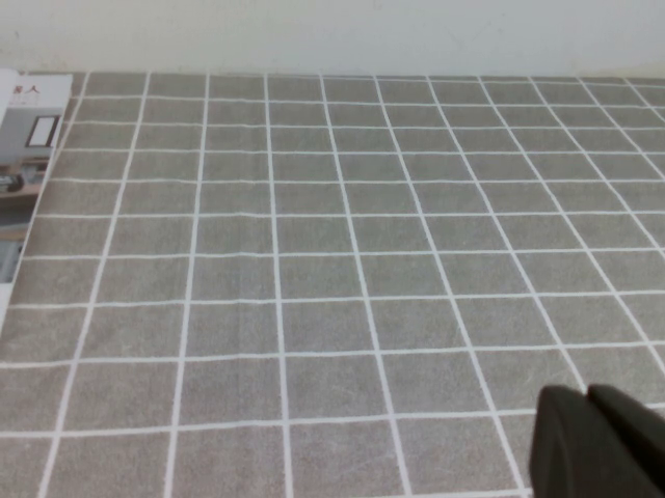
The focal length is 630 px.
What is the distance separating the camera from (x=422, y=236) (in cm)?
40.4

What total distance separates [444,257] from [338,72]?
0.815ft

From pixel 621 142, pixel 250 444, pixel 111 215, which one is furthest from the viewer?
pixel 621 142

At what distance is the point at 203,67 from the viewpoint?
21.29 inches

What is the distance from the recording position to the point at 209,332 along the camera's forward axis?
32.4cm

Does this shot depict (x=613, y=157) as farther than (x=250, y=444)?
Yes

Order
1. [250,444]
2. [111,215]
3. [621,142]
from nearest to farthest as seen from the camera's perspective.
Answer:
[250,444] < [111,215] < [621,142]

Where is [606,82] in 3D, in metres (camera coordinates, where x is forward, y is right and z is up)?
(0.615, 0.267, 0.175)

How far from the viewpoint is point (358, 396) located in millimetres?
304

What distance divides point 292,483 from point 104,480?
76 mm

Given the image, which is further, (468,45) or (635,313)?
(468,45)

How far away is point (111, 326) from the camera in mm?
320

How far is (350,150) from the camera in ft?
1.549

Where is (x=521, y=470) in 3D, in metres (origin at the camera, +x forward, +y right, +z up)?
(0.284, 0.085, -0.093)

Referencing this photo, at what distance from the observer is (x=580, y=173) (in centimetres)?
48.3

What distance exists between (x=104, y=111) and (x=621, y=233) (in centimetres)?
38.0

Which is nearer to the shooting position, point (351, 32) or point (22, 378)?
point (22, 378)

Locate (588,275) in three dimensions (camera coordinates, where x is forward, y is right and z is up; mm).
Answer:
(393, 160, -8)

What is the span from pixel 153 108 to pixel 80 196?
0.396ft

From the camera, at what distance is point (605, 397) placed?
10.8 cm

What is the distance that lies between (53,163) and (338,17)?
262 mm

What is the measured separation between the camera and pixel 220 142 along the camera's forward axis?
1.510 feet

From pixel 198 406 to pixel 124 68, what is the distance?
348mm
